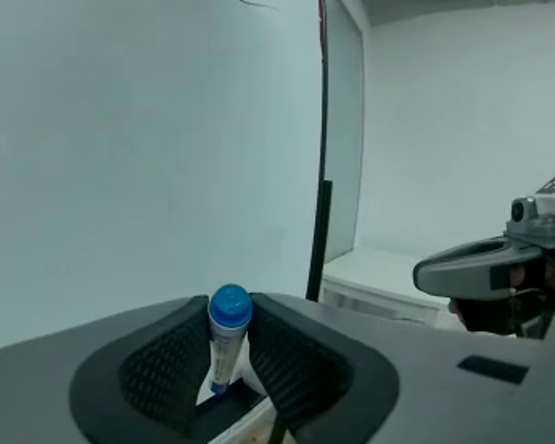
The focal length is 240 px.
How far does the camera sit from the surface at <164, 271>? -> 21.1cm
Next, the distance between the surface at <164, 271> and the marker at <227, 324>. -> 14.8cm
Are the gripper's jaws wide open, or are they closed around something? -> The jaws are closed around an object.
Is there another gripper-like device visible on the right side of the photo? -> Yes, a grey and black device is visible on the right.
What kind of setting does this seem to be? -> An indoor space with plain, pale walls
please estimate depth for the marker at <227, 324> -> 9.0cm
